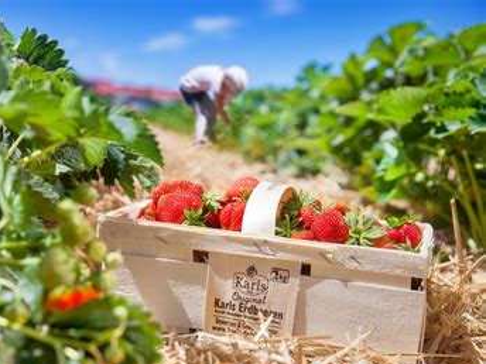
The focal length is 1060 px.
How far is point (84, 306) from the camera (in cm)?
65.1
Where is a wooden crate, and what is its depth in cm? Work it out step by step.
Position in the image: (321, 288)
Edge pixels: (101, 237), (423, 302)
Span in pixels = √((423 − 101)² + (302 − 237)²) = 328 px
Actual span ≈ 26.1 cm
Depth = focal length × actual span / span in pixels = 1060 × 26.1 / 328 = 84.3 cm
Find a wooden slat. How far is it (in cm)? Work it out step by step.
Position in the image: (270, 244)
Edge pixels: (98, 227), (428, 264)
Span in pixels = √((428 − 98)² + (264 − 227)²) = 332 px
Actual span ≈ 26.2 cm
Depth = focal length × actual span / span in pixels = 1060 × 26.2 / 332 = 83.7 cm
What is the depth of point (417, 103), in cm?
126.9
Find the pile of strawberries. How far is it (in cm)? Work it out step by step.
Position in the image: (291, 216)
Edge pixels: (153, 199), (421, 236)
Span in pixels = √((421 − 153)² + (236 − 199)²) = 271 px
Actual span ≈ 22.6 cm
Depth = focal length × actual span / span in pixels = 1060 × 22.6 / 271 = 88.4 cm
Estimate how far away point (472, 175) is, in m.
1.296
